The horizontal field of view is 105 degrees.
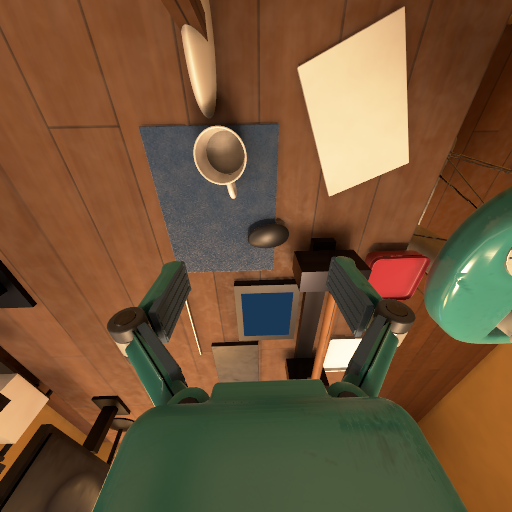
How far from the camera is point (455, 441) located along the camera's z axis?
8.450ft

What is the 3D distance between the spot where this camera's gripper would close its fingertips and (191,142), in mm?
387

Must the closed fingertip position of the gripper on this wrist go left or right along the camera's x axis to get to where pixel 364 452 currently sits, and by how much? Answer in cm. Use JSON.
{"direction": "right", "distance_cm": 2.0}

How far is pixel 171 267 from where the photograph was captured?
12.0 centimetres

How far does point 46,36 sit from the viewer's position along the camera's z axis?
1.063 feet

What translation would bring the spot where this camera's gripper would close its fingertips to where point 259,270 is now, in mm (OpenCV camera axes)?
(9, 32, 450)

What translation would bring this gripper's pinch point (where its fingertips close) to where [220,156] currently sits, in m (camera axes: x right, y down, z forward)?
(-0.077, -0.222, 0.277)

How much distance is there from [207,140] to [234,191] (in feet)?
0.357

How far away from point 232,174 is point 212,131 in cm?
8.5

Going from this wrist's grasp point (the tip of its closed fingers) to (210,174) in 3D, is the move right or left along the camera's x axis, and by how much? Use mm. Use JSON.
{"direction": "left", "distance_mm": 89}

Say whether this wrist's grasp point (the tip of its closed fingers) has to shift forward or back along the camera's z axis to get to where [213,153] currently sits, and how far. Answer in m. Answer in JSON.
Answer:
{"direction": "forward", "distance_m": 0.274}

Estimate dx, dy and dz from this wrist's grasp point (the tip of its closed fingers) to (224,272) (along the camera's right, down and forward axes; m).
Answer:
(-0.096, 0.038, 0.450)

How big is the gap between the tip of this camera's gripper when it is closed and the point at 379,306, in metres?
0.072

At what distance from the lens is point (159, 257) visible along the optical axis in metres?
0.553

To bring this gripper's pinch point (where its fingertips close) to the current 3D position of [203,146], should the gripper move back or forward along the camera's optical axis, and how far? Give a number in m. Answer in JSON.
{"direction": "forward", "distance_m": 0.240}

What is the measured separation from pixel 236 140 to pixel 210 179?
0.115 meters

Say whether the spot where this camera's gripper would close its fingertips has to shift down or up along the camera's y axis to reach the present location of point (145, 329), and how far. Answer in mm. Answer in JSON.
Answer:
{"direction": "down", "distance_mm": 20}

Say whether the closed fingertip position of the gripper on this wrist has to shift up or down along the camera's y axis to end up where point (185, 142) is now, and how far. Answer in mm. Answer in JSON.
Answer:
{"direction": "up", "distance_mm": 245}

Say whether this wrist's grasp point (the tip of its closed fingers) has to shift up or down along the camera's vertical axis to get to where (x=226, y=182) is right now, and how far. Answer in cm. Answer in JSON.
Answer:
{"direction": "up", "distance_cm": 14.6}

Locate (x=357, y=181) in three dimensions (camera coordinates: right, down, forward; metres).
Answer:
(0.234, -0.172, 0.451)
